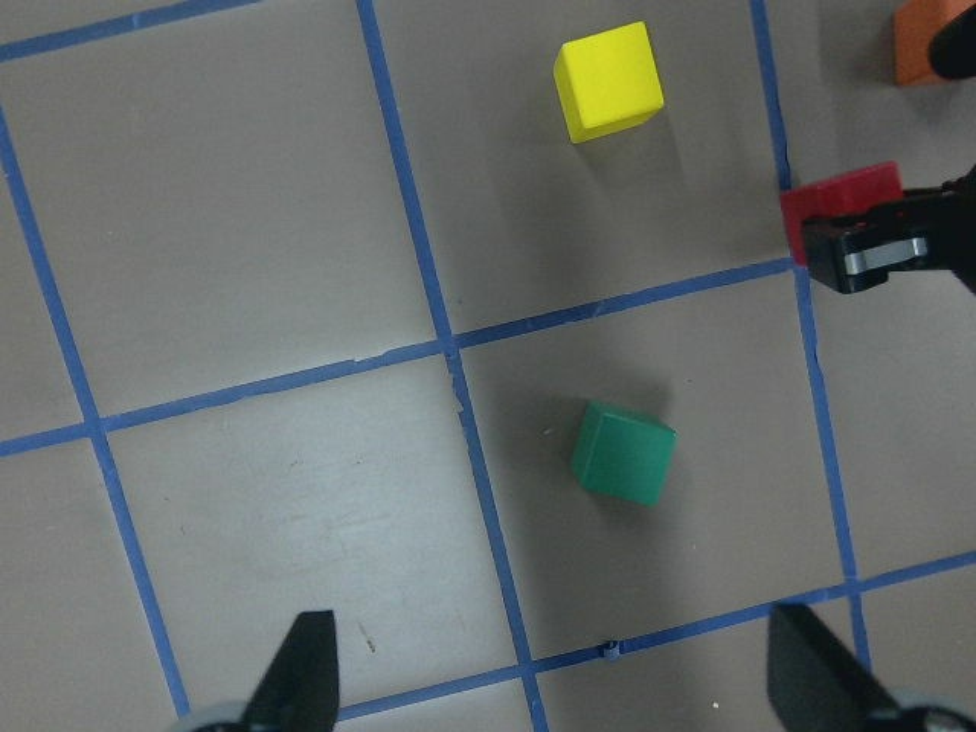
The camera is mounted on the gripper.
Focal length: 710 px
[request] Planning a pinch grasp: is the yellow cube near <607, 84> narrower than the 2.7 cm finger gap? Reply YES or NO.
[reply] NO
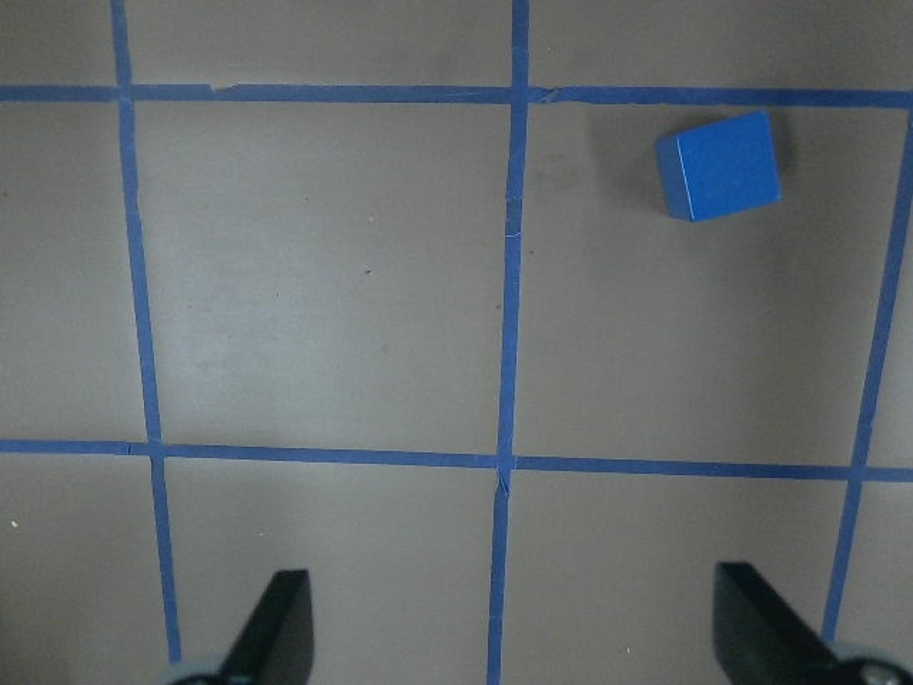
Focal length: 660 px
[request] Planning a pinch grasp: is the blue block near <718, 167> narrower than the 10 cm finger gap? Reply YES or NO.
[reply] YES
